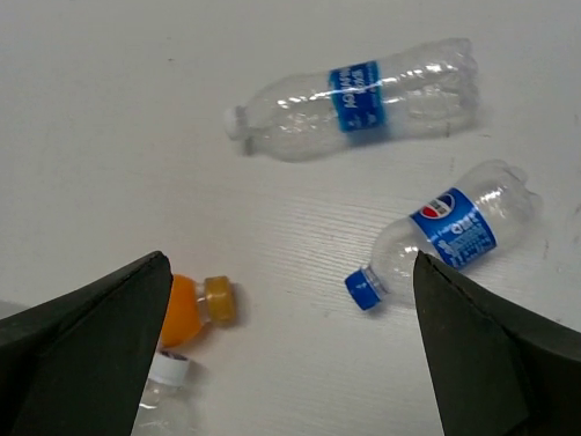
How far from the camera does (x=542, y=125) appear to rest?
0.38m

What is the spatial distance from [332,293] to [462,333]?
294 mm

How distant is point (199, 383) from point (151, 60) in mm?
360

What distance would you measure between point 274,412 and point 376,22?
1.253ft

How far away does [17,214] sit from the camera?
52.5cm

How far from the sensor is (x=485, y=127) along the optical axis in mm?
391

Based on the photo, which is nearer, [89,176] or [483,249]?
[483,249]

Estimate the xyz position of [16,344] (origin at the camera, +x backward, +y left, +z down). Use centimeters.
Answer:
(-7.8, 4.6, 2.1)

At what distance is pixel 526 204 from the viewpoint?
329 mm

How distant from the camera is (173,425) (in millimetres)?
402

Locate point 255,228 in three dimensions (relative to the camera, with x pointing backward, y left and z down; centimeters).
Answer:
(-43.2, 3.3, 1.0)

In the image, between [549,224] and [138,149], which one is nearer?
[549,224]

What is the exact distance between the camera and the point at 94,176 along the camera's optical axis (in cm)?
50.7

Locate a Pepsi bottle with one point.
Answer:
[455, 228]

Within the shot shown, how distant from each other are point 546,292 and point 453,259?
8.7 cm

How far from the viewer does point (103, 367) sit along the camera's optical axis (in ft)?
0.35

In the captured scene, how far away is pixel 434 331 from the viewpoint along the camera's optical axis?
12.4 cm

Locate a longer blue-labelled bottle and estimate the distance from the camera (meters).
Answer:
[357, 103], 0.378 meters

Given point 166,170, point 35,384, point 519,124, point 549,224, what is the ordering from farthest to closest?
point 166,170 > point 519,124 > point 549,224 > point 35,384
